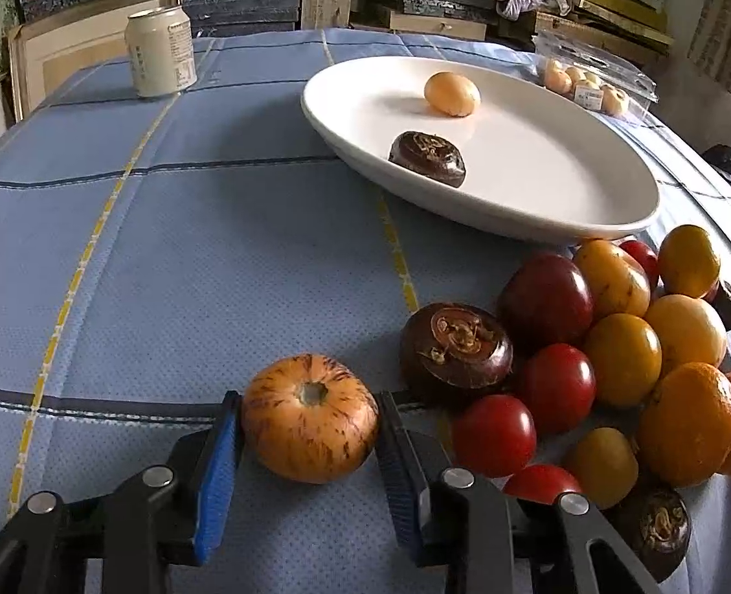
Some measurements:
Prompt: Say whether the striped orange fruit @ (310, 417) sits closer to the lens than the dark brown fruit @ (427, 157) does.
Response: Yes.

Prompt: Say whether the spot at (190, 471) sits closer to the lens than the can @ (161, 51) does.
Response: Yes.

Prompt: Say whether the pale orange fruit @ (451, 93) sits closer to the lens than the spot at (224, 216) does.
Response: No.

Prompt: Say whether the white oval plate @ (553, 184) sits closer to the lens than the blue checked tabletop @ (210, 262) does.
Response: No.

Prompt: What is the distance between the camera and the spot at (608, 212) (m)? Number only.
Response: 0.221

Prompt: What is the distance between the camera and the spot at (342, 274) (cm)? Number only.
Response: 17.5

